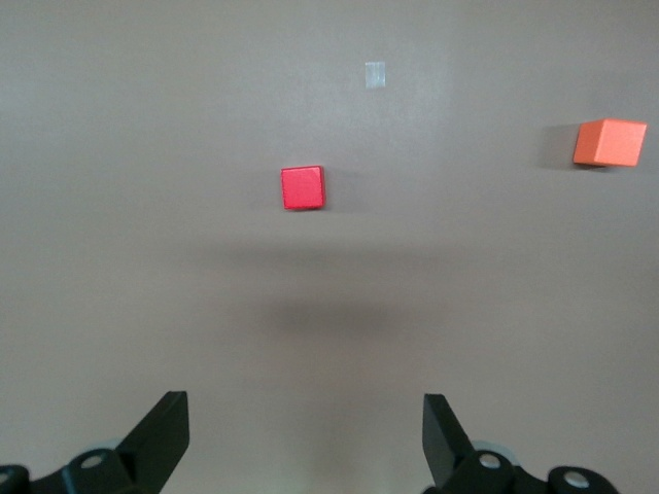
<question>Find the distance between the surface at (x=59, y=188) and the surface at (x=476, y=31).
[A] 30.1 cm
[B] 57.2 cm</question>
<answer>B</answer>
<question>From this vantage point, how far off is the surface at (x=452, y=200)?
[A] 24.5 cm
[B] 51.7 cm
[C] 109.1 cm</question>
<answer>B</answer>
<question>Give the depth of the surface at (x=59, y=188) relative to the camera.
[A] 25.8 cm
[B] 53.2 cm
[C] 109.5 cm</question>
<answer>B</answer>
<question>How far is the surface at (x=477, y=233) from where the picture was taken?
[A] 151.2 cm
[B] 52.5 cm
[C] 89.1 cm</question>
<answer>B</answer>
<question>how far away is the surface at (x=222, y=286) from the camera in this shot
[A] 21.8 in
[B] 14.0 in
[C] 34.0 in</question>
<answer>A</answer>
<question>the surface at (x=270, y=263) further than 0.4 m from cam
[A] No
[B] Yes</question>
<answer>B</answer>
